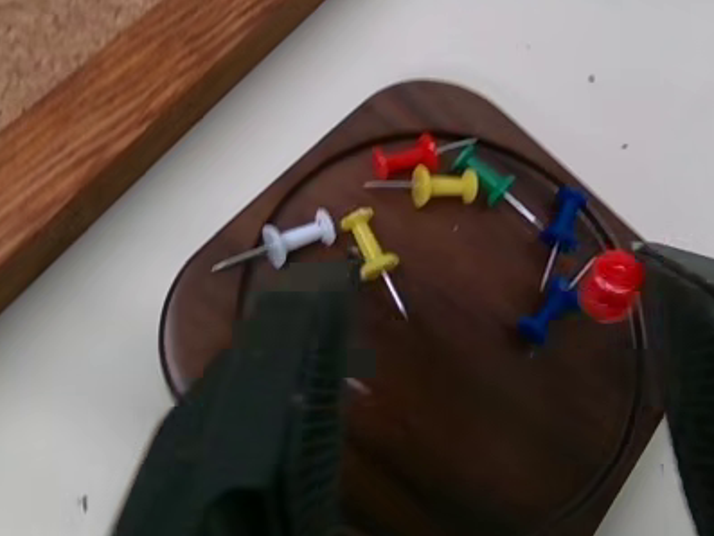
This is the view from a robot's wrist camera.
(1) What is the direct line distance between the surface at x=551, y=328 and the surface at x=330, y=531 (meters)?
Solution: about 0.09 m
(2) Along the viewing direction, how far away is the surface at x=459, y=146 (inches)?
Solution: about 6 in
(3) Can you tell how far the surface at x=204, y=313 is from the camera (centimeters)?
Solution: about 14 cm
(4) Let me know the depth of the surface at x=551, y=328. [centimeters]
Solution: about 16 cm
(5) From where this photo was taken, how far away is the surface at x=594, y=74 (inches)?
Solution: about 7 in
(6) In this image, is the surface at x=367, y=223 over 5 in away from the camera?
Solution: yep
